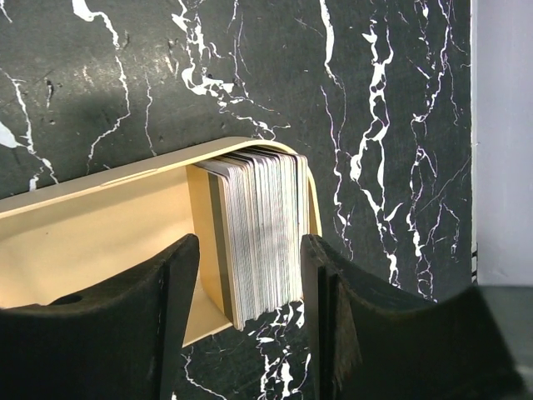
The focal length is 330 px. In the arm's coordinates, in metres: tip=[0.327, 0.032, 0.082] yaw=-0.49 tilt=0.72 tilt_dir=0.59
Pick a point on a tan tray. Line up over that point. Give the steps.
Tan tray: at (71, 233)
Where the gripper would land: (239, 230)
Error right in the image ≈ -0.079 m
Error up in the image ≈ -0.009 m
Image right, in the arm's axes = (cos(yaw), sin(yaw)) = (cos(-0.49), sin(-0.49)) = (0.882, -0.471)
Image up, in the arm's axes = (-sin(yaw), cos(yaw)) = (0.471, 0.882)
Move = error right * image right + error up * image up = -0.079 * (0.882, -0.471) + (-0.009) * (0.471, 0.882) = (-0.074, 0.029) m
Target = tip + move = (0.327, 0.032) + (-0.074, 0.029) = (0.253, 0.061) m
Distance to move = sqrt((-0.074)^2 + 0.029^2) = 0.079 m
Lined up to begin with (within 0.02 m)? 0.079 >= 0.02, so no
